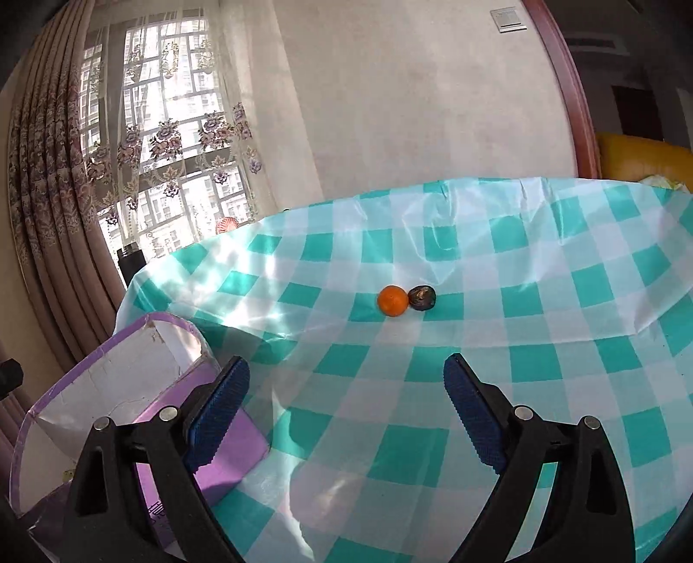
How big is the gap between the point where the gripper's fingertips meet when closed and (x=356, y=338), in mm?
232

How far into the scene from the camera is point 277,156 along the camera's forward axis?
38.19 inches

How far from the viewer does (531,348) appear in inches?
9.42

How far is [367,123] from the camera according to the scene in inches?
34.58

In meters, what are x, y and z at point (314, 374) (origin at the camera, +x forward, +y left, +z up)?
(0.310, 0.041, -0.107)

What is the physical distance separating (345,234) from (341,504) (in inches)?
16.02

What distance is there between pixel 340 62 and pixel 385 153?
0.462 m

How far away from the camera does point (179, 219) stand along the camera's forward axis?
110.0cm

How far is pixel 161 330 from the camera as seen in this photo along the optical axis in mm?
314

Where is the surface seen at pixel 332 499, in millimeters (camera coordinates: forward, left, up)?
(158, 12, -165)

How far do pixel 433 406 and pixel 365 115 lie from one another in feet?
3.290

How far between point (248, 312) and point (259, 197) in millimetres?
907

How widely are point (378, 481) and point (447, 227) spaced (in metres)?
0.356

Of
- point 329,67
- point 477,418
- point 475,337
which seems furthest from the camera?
point 329,67

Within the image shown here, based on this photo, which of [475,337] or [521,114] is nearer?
[475,337]

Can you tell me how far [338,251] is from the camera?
0.470 metres

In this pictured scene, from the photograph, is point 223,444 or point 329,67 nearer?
point 223,444

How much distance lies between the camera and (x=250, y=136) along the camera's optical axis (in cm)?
99.1

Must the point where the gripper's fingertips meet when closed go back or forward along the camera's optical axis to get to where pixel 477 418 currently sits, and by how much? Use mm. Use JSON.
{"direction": "back", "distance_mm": 55}

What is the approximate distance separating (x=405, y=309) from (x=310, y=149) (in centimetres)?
70.7

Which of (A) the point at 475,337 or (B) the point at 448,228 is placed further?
(B) the point at 448,228

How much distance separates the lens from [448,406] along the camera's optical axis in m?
0.215

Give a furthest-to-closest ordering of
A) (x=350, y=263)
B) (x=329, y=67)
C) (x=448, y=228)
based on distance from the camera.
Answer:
1. (x=329, y=67)
2. (x=350, y=263)
3. (x=448, y=228)

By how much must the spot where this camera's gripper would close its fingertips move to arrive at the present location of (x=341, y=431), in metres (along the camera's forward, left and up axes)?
(0.094, 0.008, -0.098)

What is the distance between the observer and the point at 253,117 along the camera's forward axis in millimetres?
953

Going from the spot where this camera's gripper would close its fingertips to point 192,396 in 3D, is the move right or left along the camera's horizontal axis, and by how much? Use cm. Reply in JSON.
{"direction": "left", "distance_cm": 5.6}

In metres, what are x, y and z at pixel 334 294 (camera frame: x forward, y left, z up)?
(0.429, 0.023, -0.012)
